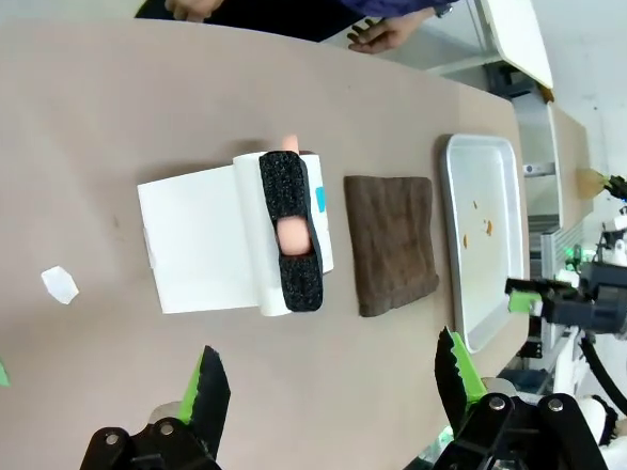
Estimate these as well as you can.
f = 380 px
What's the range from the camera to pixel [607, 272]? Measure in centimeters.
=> 36.0 centimeters
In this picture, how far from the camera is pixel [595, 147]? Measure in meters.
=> 2.576 meters
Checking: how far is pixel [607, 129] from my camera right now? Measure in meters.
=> 2.454 meters
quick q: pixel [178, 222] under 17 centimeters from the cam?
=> No
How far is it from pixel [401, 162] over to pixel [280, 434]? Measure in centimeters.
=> 37.0 centimeters
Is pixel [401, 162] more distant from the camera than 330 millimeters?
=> Yes
